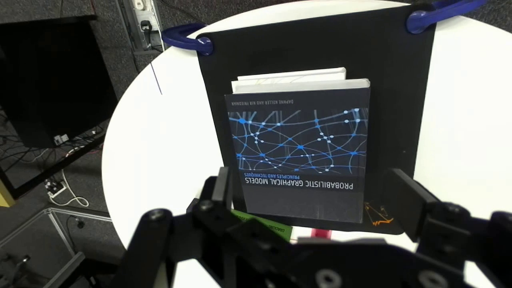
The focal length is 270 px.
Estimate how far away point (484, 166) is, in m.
0.448
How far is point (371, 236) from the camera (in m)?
0.582
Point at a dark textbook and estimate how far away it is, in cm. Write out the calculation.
Pixel: (299, 129)
Opposite edges: (236, 158), (366, 150)
Size in the image = √((366 − 236)² + (158 − 150)²) = 130 px
Physical size ≈ 20.9 cm
Depth = focal length × physical size / size in the image = 270 × 20.9 / 130 = 43.4 cm
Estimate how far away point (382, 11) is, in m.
0.383
